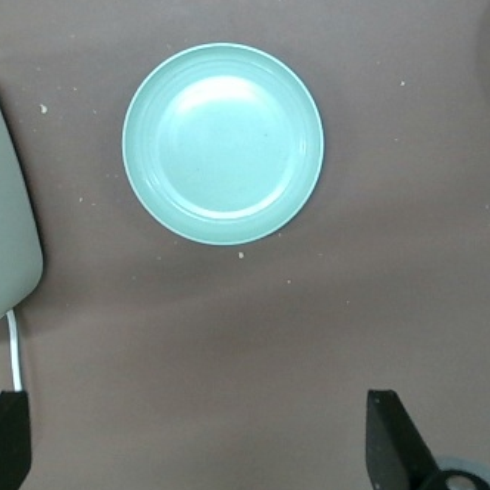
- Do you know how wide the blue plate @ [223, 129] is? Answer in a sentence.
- The blue plate @ [223, 129] is approximately 19.8 cm in width.
